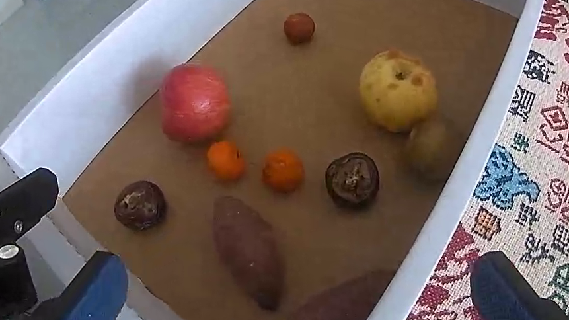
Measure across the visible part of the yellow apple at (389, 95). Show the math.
Real size ~ 6.1 cm
Opposite edges: (368, 115), (423, 66)
Apparent size = sqrt((423 - 368)**2 + (115 - 66)**2) = 74 px
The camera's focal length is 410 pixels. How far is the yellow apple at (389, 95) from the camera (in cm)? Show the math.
Distance from the camera = focal length * real size / apparent size = 410 * 6.1 / 74 = 33.8 cm
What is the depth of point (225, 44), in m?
0.432
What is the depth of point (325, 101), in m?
0.371
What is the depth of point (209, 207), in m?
0.323
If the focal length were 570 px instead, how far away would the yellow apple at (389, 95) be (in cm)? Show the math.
Distance from the camera = focal length * real size / apparent size = 570 * 6.1 / 74 = 47.0 cm
